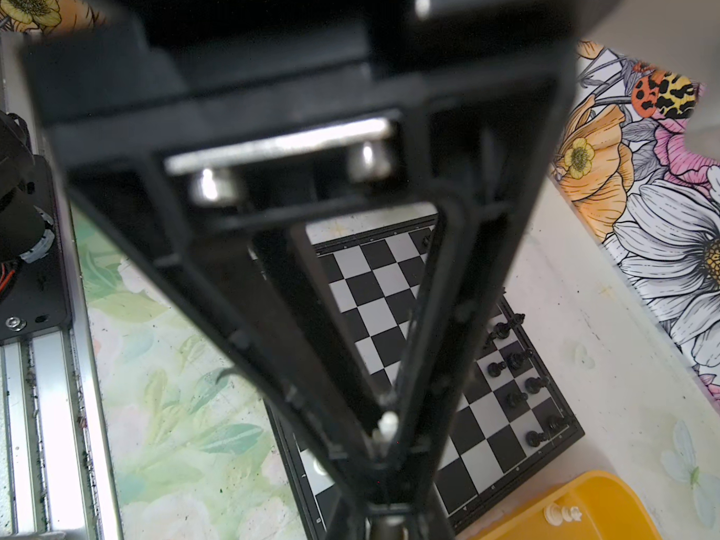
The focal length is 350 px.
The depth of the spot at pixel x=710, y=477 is 0.418 m.
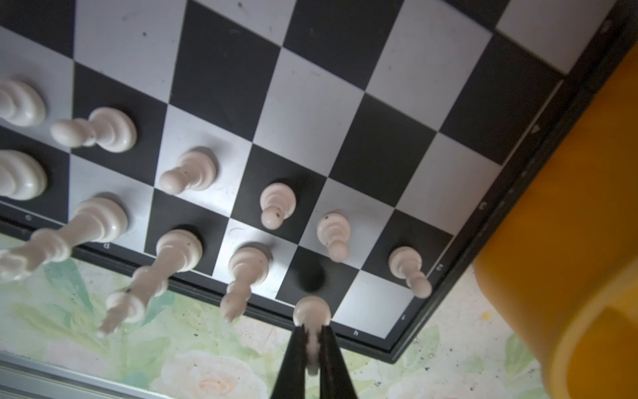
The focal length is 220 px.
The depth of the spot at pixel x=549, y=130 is 0.096 m.
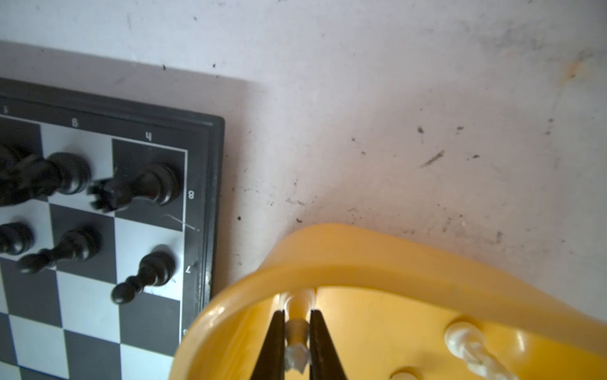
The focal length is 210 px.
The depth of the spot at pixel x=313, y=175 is 0.107 m.
